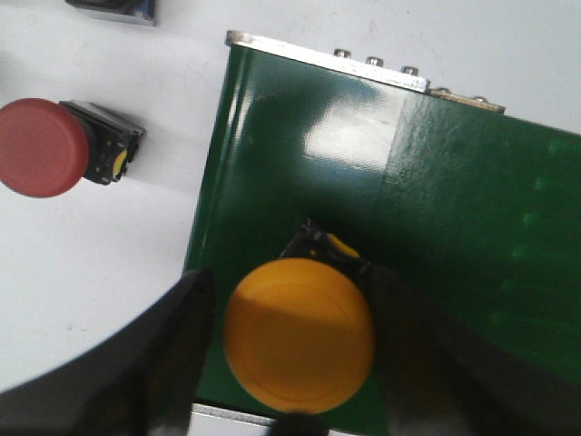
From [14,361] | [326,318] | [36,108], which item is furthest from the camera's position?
[14,361]

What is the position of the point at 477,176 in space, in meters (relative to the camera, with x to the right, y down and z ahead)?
(0.077, -0.009, 0.184)

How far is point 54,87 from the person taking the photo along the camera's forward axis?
24.0cm

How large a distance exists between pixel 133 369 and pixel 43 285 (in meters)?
0.22

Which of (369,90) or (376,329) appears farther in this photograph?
(369,90)

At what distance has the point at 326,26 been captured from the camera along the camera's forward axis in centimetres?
23.8

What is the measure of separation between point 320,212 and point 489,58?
138mm

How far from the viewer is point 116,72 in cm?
23.9

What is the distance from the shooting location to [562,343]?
19.7 centimetres

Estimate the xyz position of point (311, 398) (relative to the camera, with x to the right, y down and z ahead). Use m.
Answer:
(0.005, 0.051, 0.115)

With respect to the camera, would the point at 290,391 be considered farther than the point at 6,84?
No

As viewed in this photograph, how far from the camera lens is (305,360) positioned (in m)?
0.12

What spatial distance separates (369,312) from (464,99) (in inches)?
4.06

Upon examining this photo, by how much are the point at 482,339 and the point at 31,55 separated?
0.25 metres

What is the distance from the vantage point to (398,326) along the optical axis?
105 mm

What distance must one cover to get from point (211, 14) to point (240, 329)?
0.585ft

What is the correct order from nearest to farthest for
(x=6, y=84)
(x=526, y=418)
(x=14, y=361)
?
(x=526, y=418) < (x=6, y=84) < (x=14, y=361)

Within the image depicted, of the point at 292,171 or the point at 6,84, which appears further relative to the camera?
the point at 6,84

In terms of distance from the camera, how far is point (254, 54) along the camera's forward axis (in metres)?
0.17

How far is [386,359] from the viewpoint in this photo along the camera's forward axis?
0.368 feet

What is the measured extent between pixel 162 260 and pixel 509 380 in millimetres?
214

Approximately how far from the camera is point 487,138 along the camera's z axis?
181 mm

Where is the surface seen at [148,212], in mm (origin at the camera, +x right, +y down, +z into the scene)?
(-81, 8, 252)
